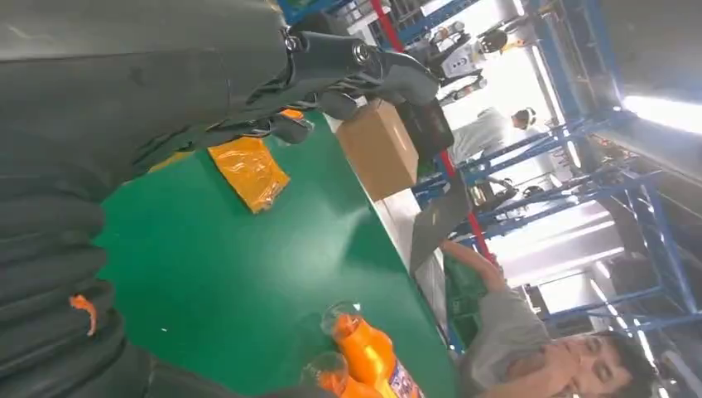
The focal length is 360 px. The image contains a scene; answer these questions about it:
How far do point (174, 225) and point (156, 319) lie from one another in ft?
0.310

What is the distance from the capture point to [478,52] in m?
3.421

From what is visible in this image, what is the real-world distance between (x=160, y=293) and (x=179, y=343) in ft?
0.152

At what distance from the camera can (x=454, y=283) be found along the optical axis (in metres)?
3.206

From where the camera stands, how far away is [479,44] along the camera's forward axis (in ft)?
11.154

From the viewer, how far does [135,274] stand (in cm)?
29.6

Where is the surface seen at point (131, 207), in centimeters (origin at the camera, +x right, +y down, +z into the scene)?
(-19.5, 0.5, 31.9)

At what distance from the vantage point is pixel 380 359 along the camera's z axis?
1.634 ft

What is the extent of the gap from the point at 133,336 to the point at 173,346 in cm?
3.6

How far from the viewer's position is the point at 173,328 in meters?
0.306

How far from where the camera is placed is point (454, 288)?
3207mm

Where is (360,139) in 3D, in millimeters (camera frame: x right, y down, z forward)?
(30, -155, 897)

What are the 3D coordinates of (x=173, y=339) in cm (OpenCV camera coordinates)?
(-14.9, 11.7, 30.2)

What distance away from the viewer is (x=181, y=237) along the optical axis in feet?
1.167

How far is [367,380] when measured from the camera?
0.485 m
